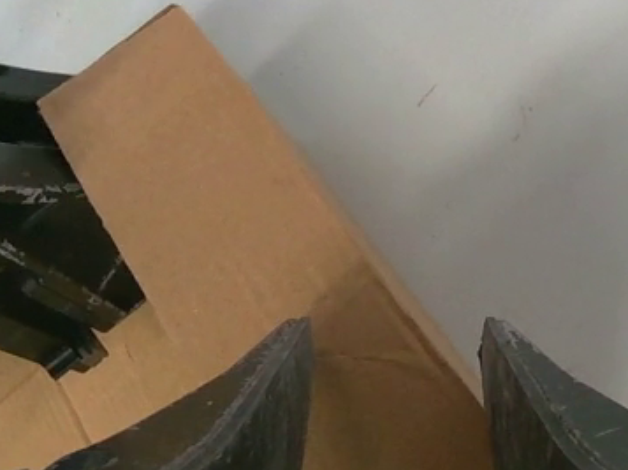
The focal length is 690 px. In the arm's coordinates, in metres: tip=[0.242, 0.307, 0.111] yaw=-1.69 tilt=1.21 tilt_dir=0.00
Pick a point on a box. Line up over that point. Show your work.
Box: at (234, 242)
Going straight down, the gripper lands at: (397, 335)
Gap right in the picture ≈ -0.040 m
Gap up in the picture ≈ 0.025 m
Picture right, in the arm's axes = (cos(yaw), sin(yaw)) = (cos(-1.69), sin(-1.69)) = (-0.119, -0.993)
Picture up, in the arm's axes = (-sin(yaw), cos(yaw)) = (0.993, -0.119)
Move = gap right * picture right + gap up * picture up = -0.040 * (-0.119, -0.993) + 0.025 * (0.993, -0.119) = (0.030, 0.037) m
Target = tip + move = (0.242, 0.307) + (0.030, 0.037) = (0.272, 0.344) m
Distance to move = sqrt(0.030^2 + 0.037^2) = 0.048 m
Already lined up (within 0.02 m)? 0.048 >= 0.02, so no
